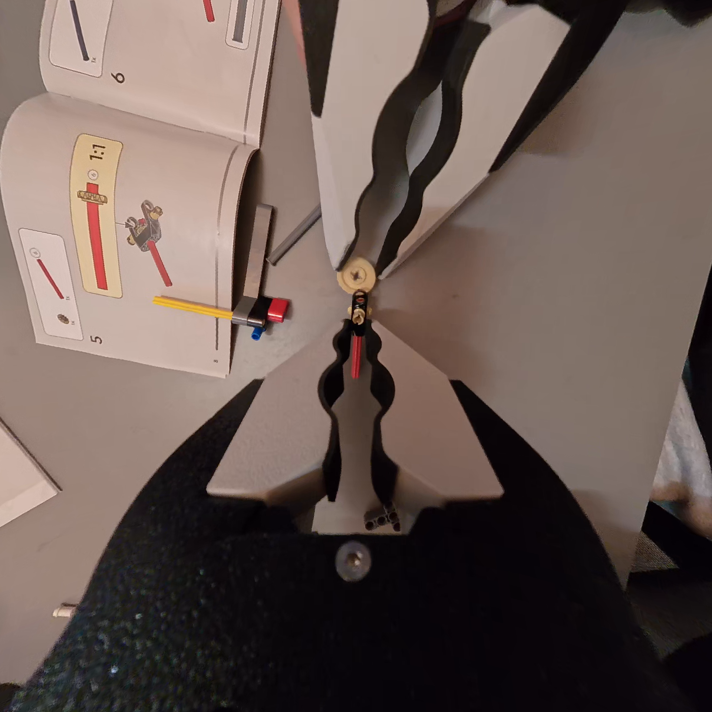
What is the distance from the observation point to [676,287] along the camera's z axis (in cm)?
18.6

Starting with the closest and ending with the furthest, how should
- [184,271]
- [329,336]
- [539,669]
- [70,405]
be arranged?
[539,669] → [329,336] → [184,271] → [70,405]

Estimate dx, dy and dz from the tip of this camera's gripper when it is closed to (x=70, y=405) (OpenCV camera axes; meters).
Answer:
(-0.165, 0.043, 0.020)

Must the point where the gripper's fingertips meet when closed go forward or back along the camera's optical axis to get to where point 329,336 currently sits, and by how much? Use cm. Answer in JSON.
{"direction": "back", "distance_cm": 3.2}

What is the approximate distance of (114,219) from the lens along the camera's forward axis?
0.141 metres

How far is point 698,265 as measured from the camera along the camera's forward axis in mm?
185

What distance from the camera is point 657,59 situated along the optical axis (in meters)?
0.165

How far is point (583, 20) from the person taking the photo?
0.087 m

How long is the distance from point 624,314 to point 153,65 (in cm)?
29.5

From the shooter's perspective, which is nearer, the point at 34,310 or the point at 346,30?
the point at 346,30

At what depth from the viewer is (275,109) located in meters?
0.157

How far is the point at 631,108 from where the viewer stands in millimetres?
169

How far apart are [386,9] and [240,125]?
0.104m

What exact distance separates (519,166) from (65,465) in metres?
0.316

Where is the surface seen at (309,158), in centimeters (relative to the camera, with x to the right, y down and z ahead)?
(-2.5, -10.7, 16.2)

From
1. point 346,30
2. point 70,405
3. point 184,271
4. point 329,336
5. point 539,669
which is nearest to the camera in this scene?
point 539,669

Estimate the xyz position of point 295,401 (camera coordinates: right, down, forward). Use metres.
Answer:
(-0.018, 0.013, 0.088)

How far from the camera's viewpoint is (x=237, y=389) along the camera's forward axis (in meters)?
0.178

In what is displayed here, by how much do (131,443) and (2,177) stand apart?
142mm

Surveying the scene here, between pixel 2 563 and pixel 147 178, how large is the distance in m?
0.245

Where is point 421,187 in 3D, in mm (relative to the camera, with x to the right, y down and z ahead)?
(26, -67, 119)

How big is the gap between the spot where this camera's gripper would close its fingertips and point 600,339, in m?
0.158

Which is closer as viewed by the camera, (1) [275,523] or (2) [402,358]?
(1) [275,523]

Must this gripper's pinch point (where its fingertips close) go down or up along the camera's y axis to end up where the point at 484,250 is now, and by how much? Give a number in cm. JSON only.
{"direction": "up", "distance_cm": 4.8}

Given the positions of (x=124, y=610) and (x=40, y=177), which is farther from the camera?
(x=40, y=177)

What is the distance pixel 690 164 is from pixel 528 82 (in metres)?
0.163

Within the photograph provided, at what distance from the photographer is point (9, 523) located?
0.588ft
